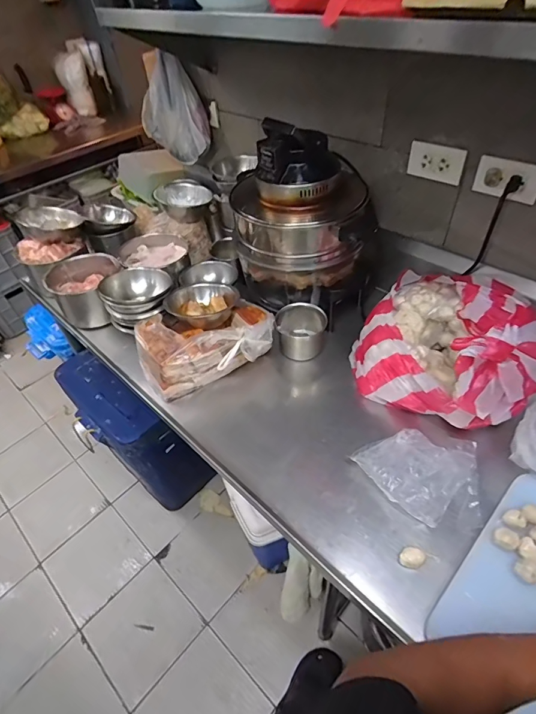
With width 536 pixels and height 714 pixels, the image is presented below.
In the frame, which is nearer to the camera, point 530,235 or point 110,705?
point 530,235

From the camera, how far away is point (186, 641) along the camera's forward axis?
1.285 metres

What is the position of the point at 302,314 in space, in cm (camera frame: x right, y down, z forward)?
(8.4, -10.3, 95.8)

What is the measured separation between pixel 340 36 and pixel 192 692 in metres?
1.657

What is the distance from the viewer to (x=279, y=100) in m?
1.007

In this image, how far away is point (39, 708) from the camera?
1173 mm

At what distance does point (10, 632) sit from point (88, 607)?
0.810 feet

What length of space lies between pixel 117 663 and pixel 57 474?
2.633 ft

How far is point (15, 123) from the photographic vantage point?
2.195m

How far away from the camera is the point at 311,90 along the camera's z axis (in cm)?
89.2

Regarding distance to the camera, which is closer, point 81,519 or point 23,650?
point 23,650

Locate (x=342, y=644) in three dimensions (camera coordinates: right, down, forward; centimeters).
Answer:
(23.2, 90.3, 123.4)

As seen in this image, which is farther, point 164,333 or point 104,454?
point 104,454

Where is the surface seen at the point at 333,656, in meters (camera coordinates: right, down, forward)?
(0.200, 0.921, 1.208)

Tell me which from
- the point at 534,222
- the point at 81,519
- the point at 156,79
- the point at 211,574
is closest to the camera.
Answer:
the point at 534,222

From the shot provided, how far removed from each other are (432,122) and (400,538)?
795 mm

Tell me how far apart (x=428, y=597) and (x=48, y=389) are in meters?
1.966

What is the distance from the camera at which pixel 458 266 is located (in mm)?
923

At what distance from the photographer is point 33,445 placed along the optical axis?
5.986 feet

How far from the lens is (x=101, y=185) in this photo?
2.389 metres

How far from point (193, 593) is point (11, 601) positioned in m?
0.638

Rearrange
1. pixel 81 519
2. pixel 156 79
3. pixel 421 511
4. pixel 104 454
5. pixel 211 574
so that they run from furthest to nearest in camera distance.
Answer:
1. pixel 104 454
2. pixel 81 519
3. pixel 211 574
4. pixel 156 79
5. pixel 421 511

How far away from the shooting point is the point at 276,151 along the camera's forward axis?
77.2 centimetres
